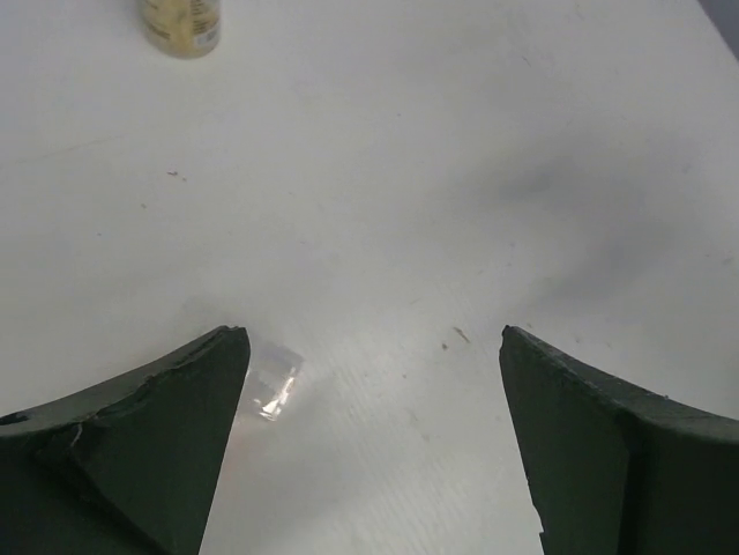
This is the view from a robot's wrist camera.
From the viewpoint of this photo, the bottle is 28 centimetres away.
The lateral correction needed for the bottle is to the left.
